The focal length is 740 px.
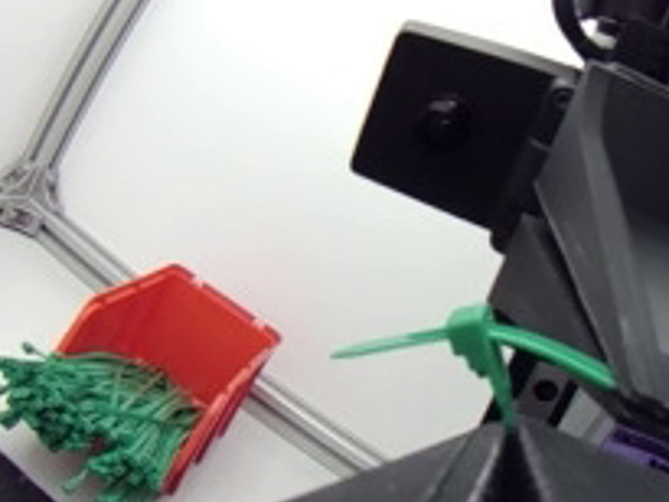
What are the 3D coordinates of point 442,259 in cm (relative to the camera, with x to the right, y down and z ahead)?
(12.0, 0.9, 82.3)

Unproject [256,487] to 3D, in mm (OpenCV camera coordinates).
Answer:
(-87, 237, 726)

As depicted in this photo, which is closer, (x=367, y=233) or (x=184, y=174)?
(x=367, y=233)

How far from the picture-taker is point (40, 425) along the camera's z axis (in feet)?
1.650

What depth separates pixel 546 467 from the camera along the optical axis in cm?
7.8

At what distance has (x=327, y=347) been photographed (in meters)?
0.870

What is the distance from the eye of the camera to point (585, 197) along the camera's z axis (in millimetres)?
128

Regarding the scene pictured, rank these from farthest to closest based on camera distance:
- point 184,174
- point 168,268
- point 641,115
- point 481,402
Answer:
point 184,174 > point 481,402 > point 168,268 > point 641,115

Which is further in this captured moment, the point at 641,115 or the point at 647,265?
the point at 641,115

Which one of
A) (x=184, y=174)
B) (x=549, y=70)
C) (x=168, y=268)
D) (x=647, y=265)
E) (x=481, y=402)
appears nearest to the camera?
(x=647, y=265)

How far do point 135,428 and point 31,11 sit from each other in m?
0.504

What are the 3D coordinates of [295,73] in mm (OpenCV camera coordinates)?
(-50, -206, 850)

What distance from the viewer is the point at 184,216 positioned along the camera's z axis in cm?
90.4

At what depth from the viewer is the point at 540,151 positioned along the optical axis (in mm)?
174

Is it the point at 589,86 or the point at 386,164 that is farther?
the point at 386,164

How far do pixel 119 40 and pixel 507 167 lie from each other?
32.00 inches

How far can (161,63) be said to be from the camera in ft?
2.939

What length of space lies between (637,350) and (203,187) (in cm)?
82.7

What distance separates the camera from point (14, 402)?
502 millimetres

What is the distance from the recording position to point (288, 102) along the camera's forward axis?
0.856 metres

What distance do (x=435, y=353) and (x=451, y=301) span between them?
64mm

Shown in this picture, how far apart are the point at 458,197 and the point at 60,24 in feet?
2.592
